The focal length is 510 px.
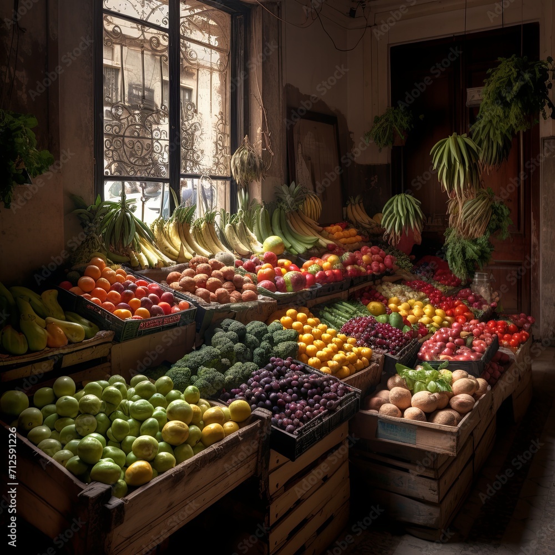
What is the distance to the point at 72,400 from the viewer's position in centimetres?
203

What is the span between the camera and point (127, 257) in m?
3.39

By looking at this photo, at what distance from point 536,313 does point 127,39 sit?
17.1ft

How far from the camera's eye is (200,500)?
194 centimetres

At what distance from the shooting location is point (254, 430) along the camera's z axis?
218 centimetres

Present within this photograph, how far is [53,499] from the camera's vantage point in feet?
5.75

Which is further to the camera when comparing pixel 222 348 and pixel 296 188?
pixel 296 188

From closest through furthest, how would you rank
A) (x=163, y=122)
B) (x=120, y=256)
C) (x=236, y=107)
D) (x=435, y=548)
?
(x=435, y=548), (x=120, y=256), (x=163, y=122), (x=236, y=107)

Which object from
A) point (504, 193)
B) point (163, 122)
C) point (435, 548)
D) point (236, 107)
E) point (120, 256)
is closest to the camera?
point (435, 548)

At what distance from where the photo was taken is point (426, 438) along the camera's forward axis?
2672 millimetres

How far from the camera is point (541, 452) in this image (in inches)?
141

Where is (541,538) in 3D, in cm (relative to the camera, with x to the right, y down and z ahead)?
(139, 138, 266)

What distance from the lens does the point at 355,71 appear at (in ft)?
21.6

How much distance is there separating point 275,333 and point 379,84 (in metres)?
4.60

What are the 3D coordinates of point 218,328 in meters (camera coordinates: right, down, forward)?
(-0.35, 0.30, 2.99)

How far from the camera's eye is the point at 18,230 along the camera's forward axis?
9.05 feet

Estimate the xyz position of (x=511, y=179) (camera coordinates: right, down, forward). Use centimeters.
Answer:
(279, -117, 602)

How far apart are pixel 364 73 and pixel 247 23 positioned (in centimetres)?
212

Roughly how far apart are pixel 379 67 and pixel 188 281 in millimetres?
4574

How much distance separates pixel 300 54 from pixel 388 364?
152 inches

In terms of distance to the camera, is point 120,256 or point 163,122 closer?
point 120,256

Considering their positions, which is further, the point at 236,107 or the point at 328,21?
the point at 328,21

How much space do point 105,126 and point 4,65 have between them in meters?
1.13
